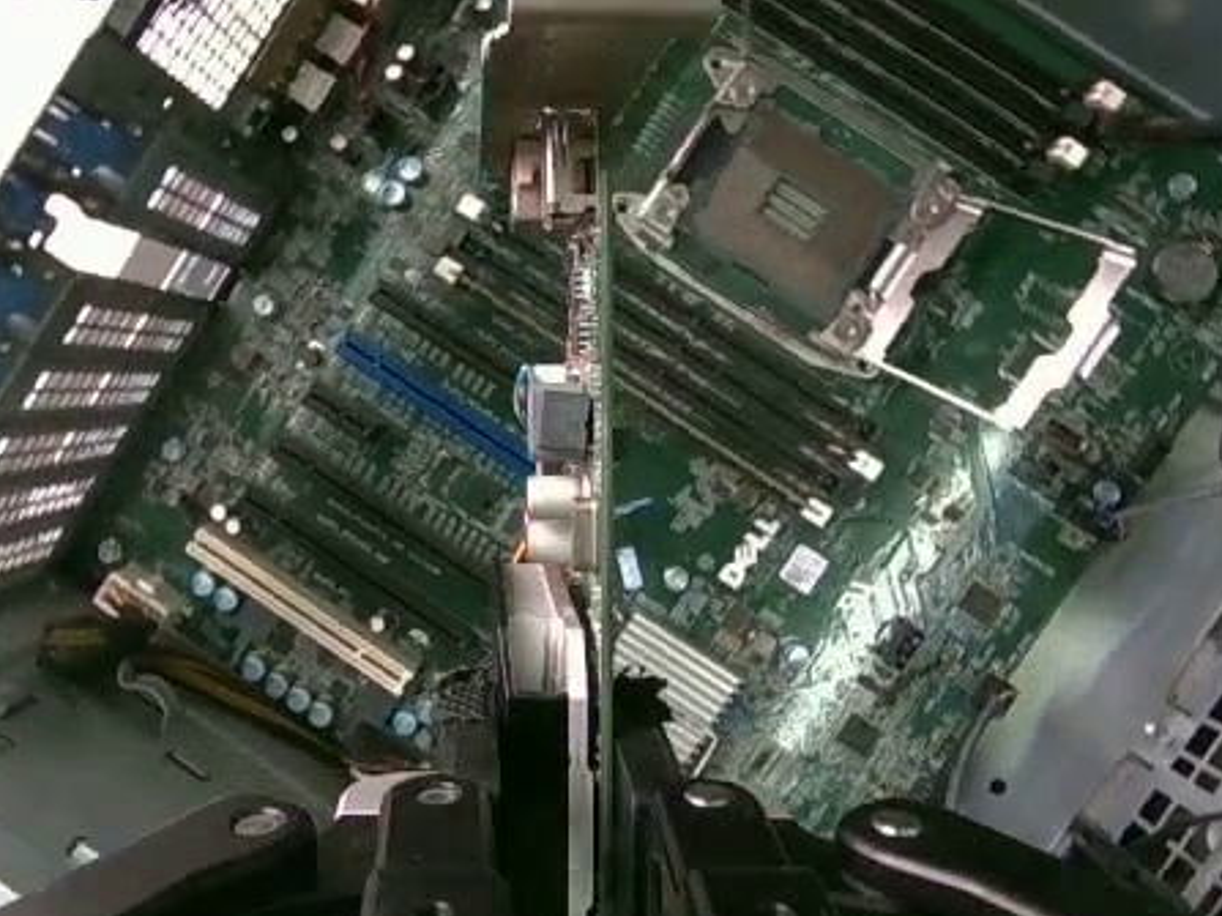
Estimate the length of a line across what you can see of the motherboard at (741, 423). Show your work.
Real size ≈ 30.1 cm
Edges: (250, 118), (1049, 614)
Apparent size = √((1049 - 250)² + (614 - 118)²) = 940 px
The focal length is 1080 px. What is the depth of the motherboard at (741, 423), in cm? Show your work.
Distance = focal length · real size / apparent size = 1080 · 30.1 / 940 = 34.6 cm
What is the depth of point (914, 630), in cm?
34.8
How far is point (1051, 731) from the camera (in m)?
0.360
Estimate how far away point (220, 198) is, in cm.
30.8
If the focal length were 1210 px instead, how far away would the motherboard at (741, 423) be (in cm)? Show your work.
Distance = focal length · real size / apparent size = 1210 · 30.1 / 940 = 38.7 cm
